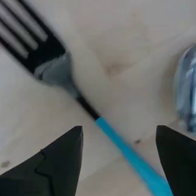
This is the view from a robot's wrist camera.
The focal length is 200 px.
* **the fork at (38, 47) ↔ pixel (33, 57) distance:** 0.006 metres
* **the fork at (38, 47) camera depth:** 0.111 metres
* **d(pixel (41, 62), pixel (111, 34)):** 0.043 metres
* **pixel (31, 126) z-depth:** 0.117 metres
